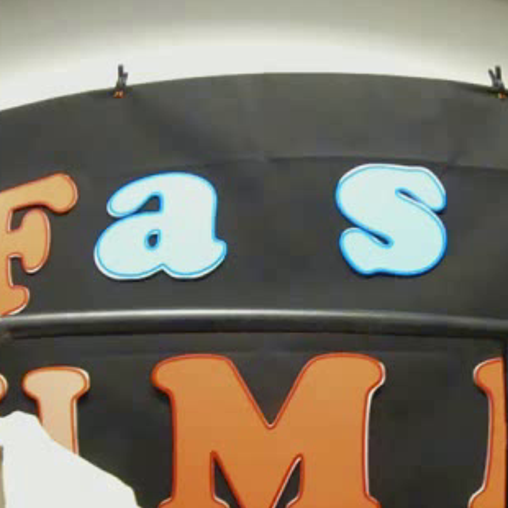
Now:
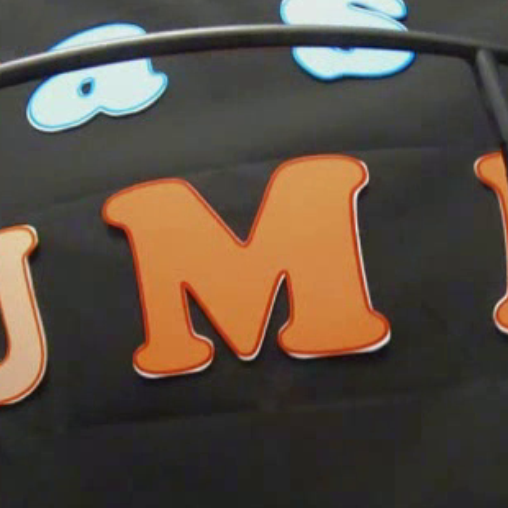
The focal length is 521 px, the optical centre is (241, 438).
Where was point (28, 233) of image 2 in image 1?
[80, 377]
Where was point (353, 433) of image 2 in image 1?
out of view
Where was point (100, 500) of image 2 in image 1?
out of view
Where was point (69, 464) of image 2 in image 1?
out of view
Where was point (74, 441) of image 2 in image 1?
out of view
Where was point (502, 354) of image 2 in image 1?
out of view
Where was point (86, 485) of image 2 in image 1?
out of view
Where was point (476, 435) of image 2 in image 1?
out of view
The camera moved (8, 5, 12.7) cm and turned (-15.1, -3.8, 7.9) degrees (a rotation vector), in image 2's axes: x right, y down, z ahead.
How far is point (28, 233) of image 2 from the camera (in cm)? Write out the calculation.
Match in image 1: (80, 377)
Lens distortion: too large to triangulate
Estimated depth ≈ 69.1 cm
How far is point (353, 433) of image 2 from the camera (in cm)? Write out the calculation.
Match in image 1: out of view, so can't triangulate
Estimated depth ≈ 76.6 cm
